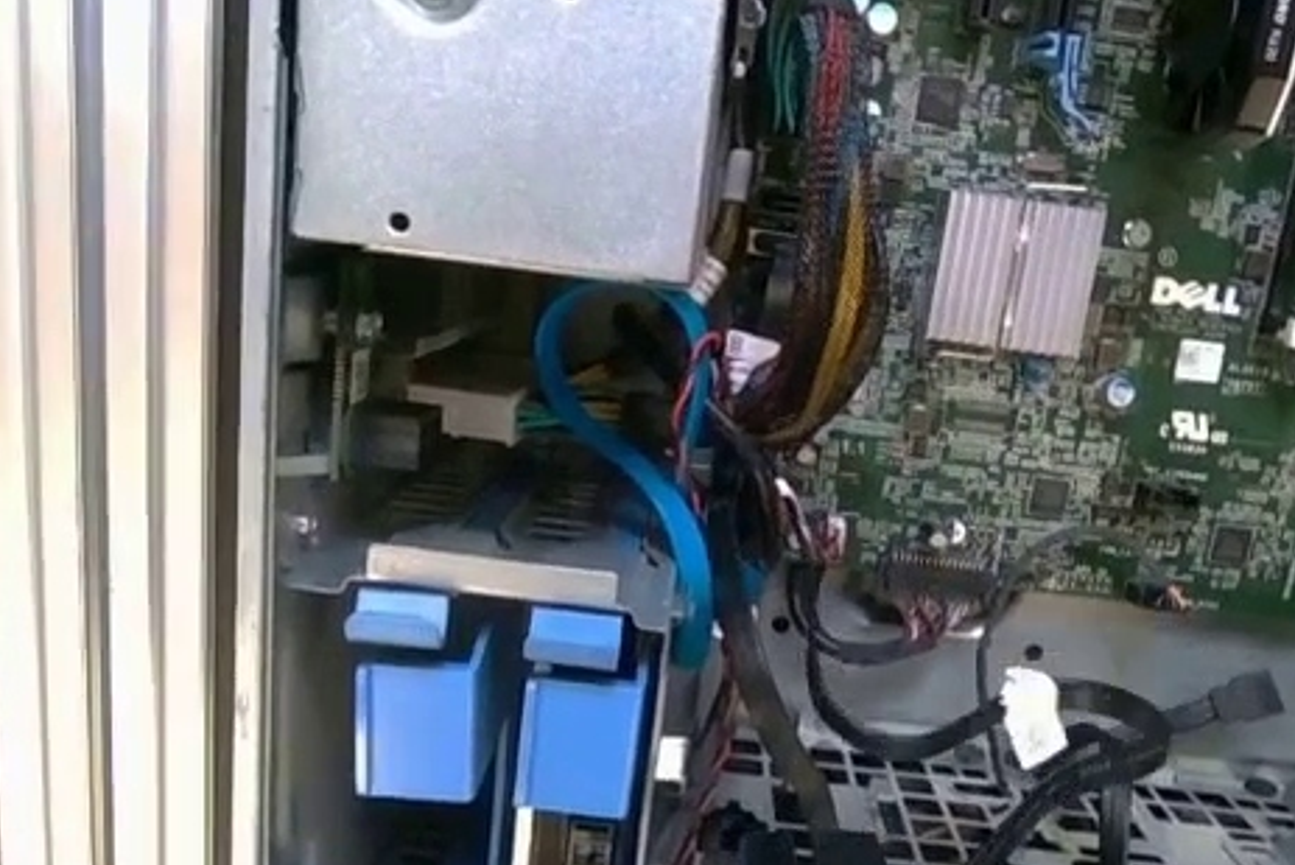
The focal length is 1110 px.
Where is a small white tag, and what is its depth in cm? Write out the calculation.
Location: (1027, 695)
Edges: (1024, 671), (1040, 762)
Size in pixels = sqrt((1040 - 1024)^2 + (762 - 671)^2) = 92 px
Physical size: about 2.6 cm
Depth = focal length * physical size / size in pixels = 1110 * 2.6 / 92 = 31.4 cm
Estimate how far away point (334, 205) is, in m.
0.168
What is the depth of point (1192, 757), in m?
0.361
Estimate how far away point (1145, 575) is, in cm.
33.2
